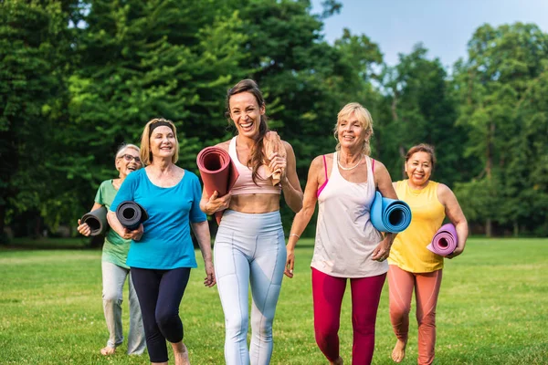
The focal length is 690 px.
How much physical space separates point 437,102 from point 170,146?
231 ft

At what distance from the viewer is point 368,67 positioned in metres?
72.1

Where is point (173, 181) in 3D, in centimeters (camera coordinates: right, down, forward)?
(-91, -1, 620)

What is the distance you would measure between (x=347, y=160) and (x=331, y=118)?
3645 centimetres

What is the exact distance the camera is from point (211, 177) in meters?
4.97

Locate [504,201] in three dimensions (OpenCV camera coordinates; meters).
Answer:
(21.33, 1.73, 63.72)

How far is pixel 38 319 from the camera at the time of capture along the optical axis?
1045 cm

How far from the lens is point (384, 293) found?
626 inches

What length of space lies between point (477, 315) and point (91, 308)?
6.68 metres

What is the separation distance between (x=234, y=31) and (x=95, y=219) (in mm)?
33474

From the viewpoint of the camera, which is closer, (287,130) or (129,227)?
(129,227)

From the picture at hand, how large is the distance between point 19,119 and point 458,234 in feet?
94.0

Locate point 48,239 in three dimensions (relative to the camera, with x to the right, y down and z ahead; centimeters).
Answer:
(-1795, 455, 5491)

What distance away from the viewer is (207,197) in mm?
5211

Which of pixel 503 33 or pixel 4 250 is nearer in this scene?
pixel 4 250

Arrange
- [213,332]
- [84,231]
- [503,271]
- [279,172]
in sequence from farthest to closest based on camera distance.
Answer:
1. [503,271]
2. [213,332]
3. [84,231]
4. [279,172]

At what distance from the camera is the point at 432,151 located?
25.1ft

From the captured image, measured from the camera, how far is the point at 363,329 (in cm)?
576

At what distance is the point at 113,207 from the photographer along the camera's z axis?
6.09 metres

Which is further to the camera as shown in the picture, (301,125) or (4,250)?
(301,125)

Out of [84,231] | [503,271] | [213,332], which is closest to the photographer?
[84,231]

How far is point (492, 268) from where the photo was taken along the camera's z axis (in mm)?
22391

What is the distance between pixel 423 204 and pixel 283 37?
33.8 metres
